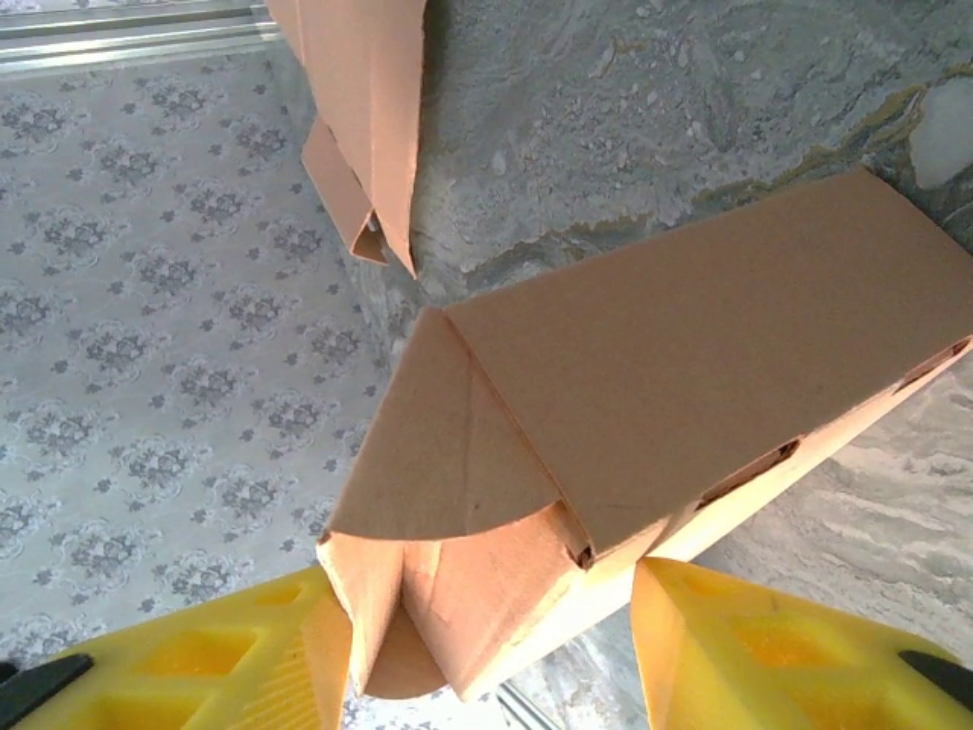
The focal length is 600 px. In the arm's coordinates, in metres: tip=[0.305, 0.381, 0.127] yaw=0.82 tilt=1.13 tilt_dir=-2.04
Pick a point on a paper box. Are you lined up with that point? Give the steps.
Paper box: pixel (589, 417)
Where the gripper would land, going straight down: (495, 590)
Gap right in the image ≈ -0.003 m
Gap up in the image ≈ 0.029 m
Image right, in the arm's axes = (cos(yaw), sin(yaw)) = (cos(0.82), sin(0.82)) = (0.682, 0.731)
Image up, in the arm's axes = (-sin(yaw), cos(yaw)) = (-0.731, 0.682)
Move = gap right · image right + gap up · image up = -0.003 · (0.682, 0.731) + 0.029 · (-0.731, 0.682) = (-0.023, 0.018) m
Goal = tip + move = (0.305, 0.381) + (-0.023, 0.018) = (0.282, 0.399) m
Distance to move = √((-0.023)² + 0.018²) = 0.029 m
Lined up (within 0.02 m)? 0.029 ≥ 0.02, so no
